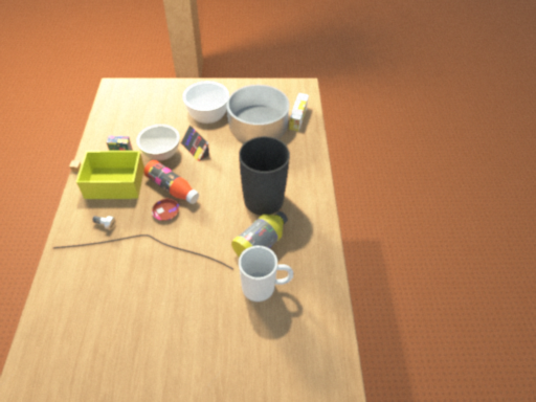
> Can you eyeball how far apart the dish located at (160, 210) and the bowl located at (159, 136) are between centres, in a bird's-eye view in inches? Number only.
7.8
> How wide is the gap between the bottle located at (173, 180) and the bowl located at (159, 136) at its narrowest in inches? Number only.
0.4
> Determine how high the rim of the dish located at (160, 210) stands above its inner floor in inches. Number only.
0.4
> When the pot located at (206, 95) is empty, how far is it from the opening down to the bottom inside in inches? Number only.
2.3
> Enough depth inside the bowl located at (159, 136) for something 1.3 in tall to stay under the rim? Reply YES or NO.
YES.
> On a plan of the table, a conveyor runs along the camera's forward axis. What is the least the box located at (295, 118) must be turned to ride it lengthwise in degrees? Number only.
15
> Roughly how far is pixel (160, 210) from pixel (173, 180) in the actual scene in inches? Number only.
3.1
